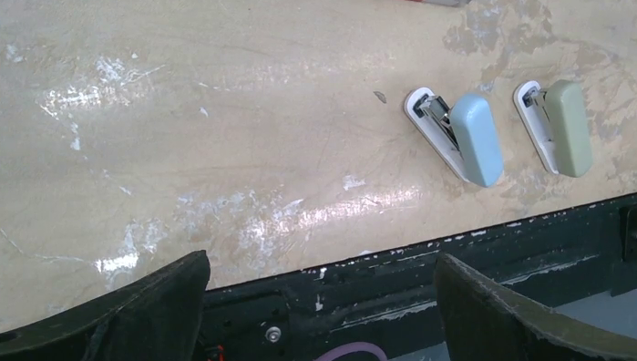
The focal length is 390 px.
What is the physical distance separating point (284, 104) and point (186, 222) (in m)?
0.122

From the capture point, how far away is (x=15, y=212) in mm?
281

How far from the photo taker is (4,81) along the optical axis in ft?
0.883

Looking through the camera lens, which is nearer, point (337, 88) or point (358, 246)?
point (337, 88)

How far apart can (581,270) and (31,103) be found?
54.7 cm

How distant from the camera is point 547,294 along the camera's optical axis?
42.1 centimetres

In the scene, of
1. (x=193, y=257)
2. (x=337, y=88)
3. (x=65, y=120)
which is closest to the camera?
(x=193, y=257)

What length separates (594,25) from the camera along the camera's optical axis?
39.4 cm

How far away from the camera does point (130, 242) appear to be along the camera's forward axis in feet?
0.997

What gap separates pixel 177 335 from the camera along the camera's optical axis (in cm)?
11.8

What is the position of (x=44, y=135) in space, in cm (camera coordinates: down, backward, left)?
(-3.1, -27.9, 18.7)

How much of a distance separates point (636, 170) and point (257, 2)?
18.41 inches

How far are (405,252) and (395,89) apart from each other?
15.1cm

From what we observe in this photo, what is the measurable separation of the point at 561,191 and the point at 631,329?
0.769 feet

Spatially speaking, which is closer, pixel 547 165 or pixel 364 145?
pixel 364 145

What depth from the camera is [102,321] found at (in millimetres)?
84

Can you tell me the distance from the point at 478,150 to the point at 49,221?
32.4 centimetres

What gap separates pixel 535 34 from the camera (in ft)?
1.231

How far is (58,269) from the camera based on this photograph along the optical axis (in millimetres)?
293

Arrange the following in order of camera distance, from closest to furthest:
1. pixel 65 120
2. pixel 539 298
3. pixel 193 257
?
pixel 193 257, pixel 65 120, pixel 539 298

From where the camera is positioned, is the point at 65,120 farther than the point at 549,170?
No

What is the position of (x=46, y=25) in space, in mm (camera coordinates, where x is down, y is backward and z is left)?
(-102, -271, 179)

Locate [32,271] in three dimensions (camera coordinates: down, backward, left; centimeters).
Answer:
(6.5, -28.9, 20.5)
